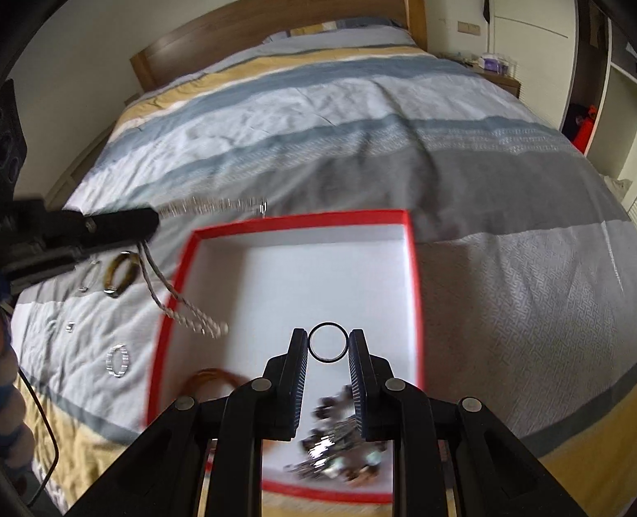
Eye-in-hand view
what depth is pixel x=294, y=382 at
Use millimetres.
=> About 81 mm
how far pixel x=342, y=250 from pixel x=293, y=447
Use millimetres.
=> About 167 mm
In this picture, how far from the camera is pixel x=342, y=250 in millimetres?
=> About 223 mm
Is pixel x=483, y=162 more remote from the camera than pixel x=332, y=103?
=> No
